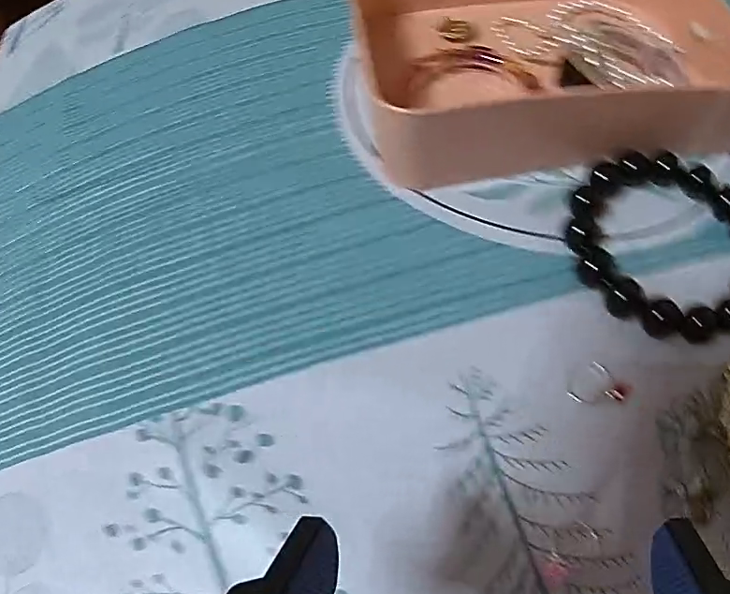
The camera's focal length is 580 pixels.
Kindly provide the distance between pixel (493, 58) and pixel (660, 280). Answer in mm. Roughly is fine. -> 134 millimetres
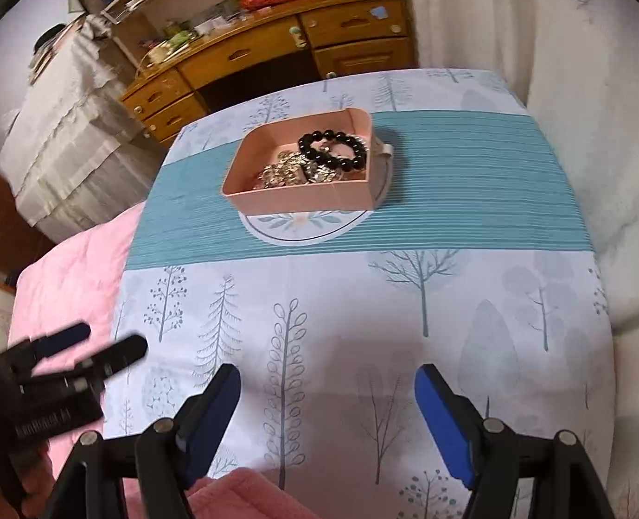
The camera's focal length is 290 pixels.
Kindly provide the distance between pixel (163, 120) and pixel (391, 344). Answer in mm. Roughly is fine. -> 1320 millimetres
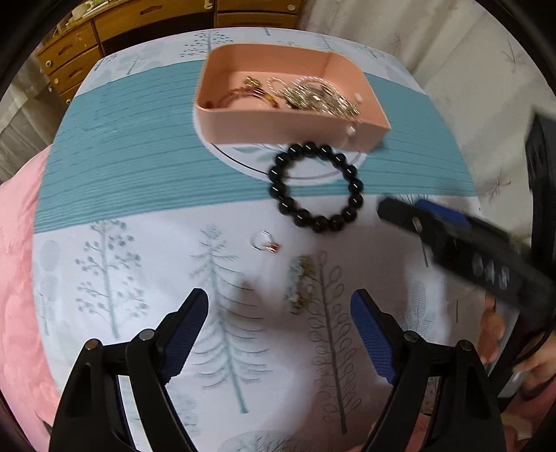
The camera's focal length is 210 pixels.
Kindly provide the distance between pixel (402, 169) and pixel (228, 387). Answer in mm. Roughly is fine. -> 288 millimetres
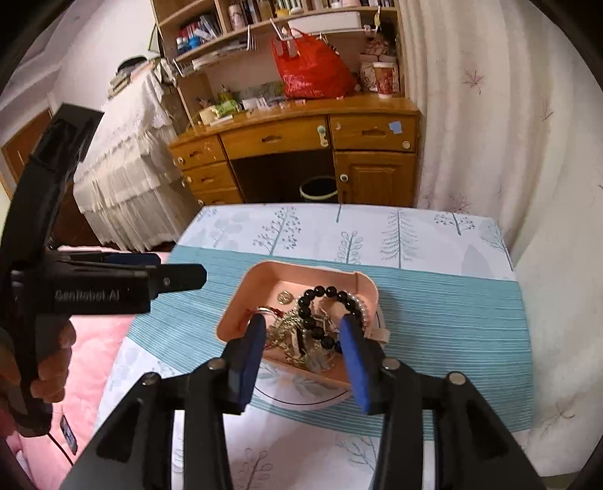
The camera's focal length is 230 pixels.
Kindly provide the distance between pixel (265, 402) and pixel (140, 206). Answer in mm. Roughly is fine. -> 1486 millimetres
